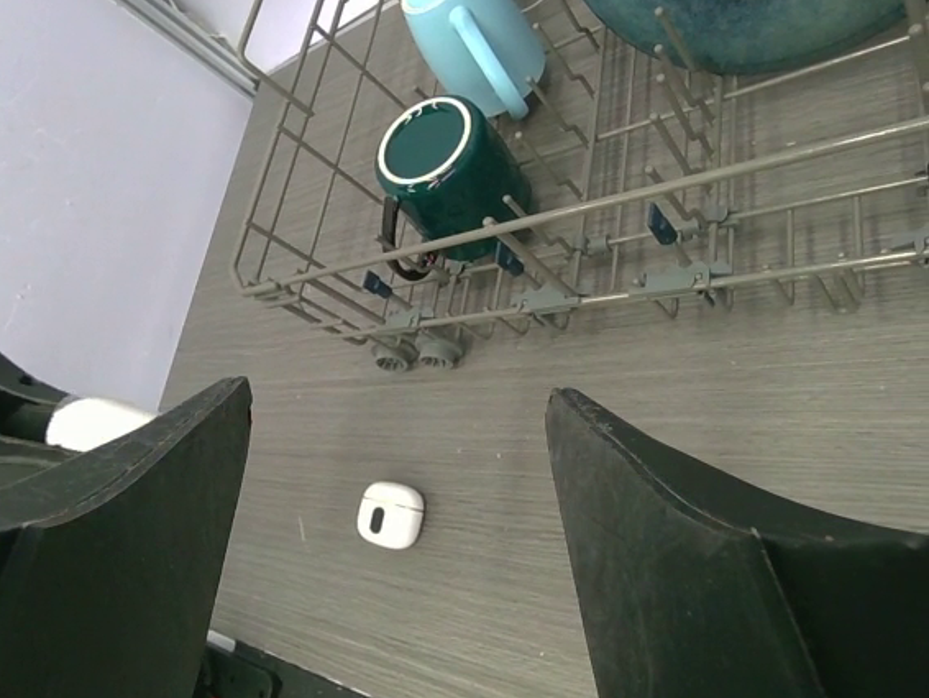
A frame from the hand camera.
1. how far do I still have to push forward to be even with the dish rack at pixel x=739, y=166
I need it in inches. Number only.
4.2
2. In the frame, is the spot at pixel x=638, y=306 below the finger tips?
no
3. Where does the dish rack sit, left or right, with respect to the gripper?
right
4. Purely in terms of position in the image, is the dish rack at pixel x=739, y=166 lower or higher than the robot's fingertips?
higher
